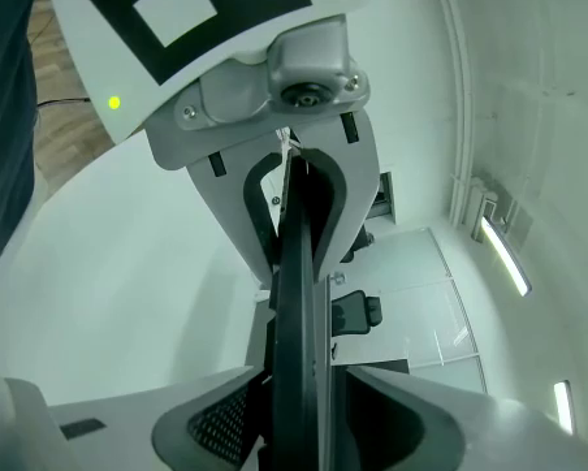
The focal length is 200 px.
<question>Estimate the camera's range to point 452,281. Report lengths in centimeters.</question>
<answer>approx. 229.6 cm</answer>
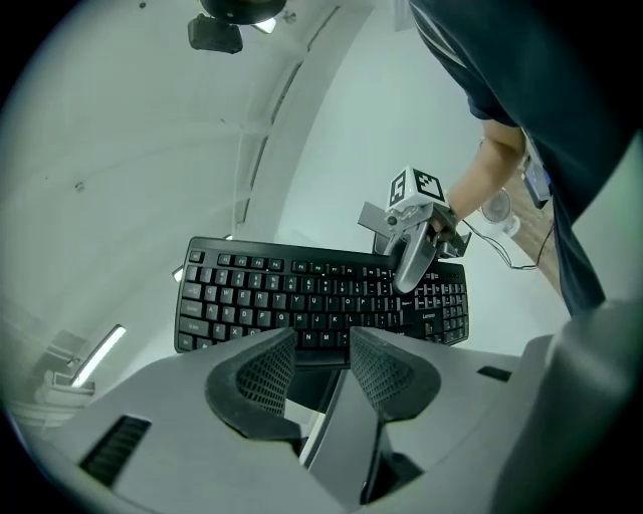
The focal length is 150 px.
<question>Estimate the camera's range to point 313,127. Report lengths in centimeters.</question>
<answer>approx. 220.0 cm</answer>
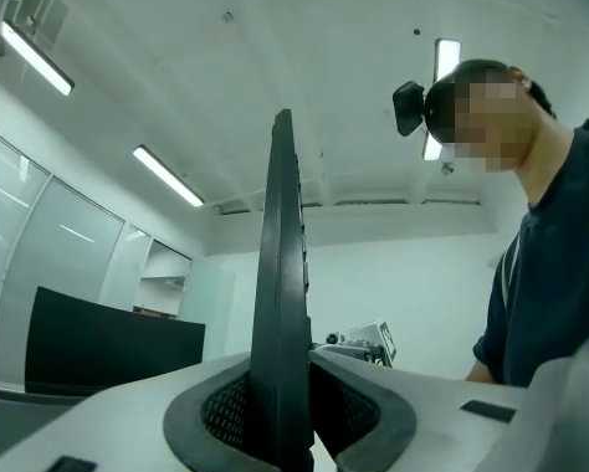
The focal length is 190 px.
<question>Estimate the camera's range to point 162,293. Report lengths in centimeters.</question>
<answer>approx. 268.2 cm</answer>
